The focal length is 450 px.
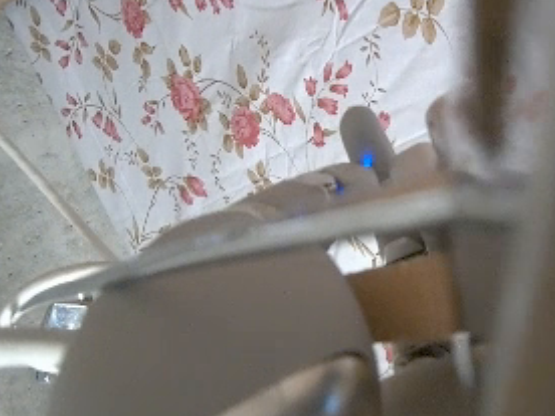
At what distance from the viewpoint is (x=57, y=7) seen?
0.77m

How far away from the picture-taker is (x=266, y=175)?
0.60 metres

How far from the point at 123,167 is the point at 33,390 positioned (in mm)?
324

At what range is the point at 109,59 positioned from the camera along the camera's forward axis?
2.395ft

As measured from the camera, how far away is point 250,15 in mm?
547

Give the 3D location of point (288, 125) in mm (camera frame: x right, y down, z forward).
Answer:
(17, -90, 555)

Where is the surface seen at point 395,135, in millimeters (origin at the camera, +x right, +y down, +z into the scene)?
(124, -71, 462)

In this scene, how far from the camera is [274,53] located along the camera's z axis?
21.13 inches

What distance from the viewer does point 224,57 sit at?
23.32 inches

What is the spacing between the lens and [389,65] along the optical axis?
44.6 centimetres

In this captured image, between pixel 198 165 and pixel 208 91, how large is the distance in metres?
0.10

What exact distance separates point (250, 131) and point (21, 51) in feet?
1.56

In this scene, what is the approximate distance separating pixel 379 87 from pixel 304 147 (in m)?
0.12

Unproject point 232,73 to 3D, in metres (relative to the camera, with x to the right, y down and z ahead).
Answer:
(-0.048, -0.151, 0.591)

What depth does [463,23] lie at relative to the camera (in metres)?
0.39

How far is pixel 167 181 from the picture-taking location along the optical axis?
2.416ft

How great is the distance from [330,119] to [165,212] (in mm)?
347

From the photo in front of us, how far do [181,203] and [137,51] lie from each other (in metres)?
0.20
